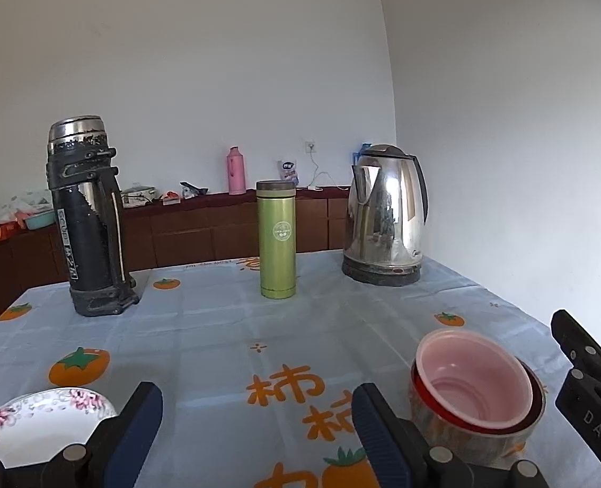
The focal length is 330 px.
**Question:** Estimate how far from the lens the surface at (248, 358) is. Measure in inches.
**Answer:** approximately 14.0 inches

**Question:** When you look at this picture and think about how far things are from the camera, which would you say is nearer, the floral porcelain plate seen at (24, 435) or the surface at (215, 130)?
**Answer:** the floral porcelain plate seen at (24, 435)

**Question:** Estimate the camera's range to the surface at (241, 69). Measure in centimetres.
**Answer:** approximately 229.6 centimetres

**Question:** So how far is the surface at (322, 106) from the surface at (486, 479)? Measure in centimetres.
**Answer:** approximately 274.5 centimetres

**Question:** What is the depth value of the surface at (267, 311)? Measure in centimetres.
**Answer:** approximately 47.3 centimetres

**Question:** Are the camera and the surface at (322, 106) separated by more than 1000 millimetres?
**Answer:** yes

